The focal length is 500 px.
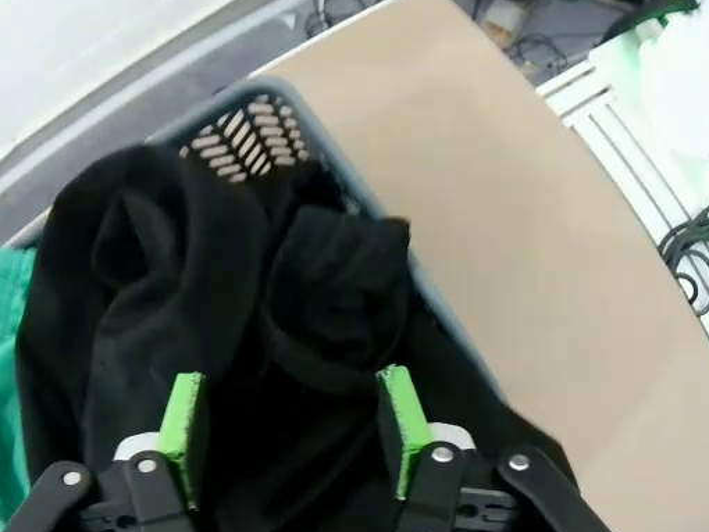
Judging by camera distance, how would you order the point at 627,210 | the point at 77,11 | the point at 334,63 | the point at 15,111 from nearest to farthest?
the point at 627,210, the point at 334,63, the point at 77,11, the point at 15,111

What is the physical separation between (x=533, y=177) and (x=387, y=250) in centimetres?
22.2

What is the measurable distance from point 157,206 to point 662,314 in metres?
0.342

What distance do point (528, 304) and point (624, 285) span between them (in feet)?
0.254

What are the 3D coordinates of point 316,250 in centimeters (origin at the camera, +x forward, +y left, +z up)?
(18.4, 1.4, 0.6)

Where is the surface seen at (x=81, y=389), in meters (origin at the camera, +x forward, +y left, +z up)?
(0.180, 0.110, -0.051)

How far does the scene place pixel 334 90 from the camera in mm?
399

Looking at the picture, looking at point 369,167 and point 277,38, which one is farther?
point 277,38

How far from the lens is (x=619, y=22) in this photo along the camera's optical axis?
523mm

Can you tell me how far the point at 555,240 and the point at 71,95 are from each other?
1.393 meters

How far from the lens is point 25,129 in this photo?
1.220m

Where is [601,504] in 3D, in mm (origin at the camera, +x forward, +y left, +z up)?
(300, -177, -167)

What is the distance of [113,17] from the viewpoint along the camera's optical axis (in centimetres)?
113.1

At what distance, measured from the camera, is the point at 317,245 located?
7.27 inches

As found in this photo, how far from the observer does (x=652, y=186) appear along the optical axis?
483mm

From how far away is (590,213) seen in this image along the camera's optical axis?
1.152 feet

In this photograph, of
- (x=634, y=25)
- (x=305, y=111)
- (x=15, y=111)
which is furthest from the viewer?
(x=15, y=111)

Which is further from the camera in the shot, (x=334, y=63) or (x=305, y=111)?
(x=334, y=63)

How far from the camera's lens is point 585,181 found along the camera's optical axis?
0.357 metres

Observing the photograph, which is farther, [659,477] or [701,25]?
[701,25]

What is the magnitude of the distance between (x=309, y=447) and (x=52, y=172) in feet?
4.389

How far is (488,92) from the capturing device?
387mm

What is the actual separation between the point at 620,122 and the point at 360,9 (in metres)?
1.122
